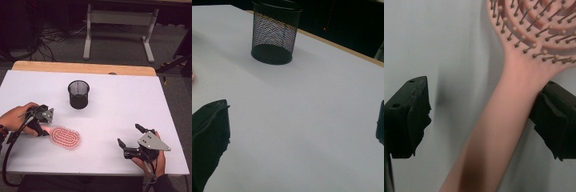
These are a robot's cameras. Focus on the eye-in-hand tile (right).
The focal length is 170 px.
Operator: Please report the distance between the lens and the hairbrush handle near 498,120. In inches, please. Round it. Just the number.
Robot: 3
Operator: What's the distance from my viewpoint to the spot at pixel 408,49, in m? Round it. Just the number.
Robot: 0.11
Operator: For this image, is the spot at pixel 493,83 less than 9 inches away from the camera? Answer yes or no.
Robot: Yes
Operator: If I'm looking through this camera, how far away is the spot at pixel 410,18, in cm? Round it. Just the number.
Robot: 11
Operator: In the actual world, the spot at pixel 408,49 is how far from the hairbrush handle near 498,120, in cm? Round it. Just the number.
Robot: 7
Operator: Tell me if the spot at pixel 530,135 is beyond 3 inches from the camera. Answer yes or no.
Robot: Yes
